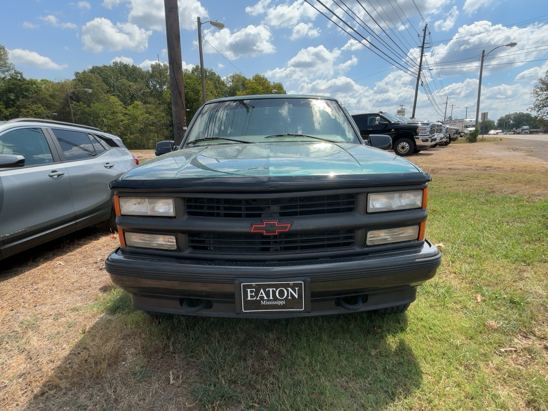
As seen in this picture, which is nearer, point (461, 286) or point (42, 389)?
point (42, 389)

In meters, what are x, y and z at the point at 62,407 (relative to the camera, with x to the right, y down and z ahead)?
(-1.12, 1.07, 1.64)

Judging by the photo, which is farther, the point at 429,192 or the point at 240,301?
the point at 429,192

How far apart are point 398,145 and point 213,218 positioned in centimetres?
1297

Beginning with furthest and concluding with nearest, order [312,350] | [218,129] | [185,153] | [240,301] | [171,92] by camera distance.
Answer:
1. [171,92]
2. [218,129]
3. [185,153]
4. [312,350]
5. [240,301]

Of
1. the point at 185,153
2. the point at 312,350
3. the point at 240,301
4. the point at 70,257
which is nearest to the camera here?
the point at 240,301

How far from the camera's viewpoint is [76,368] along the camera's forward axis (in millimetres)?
1894

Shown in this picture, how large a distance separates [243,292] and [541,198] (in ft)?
18.9

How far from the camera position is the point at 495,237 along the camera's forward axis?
362cm

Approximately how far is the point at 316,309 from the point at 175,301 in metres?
0.81

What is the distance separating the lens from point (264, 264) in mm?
1627

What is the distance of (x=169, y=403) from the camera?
1.65 m

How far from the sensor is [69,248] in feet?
13.2

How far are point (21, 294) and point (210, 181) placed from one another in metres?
2.54

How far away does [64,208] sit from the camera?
11.9 ft

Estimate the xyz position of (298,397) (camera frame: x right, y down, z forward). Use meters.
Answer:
(0.13, 1.01, 1.62)

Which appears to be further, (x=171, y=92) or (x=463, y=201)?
(x=171, y=92)

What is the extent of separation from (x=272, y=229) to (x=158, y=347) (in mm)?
1196

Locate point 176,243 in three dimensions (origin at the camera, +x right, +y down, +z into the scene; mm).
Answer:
(-544, 210, 1728)

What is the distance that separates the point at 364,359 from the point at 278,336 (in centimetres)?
56

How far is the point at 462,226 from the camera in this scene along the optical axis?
4081 mm

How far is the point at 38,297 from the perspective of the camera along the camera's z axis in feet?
9.23

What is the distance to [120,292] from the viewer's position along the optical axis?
2807 mm
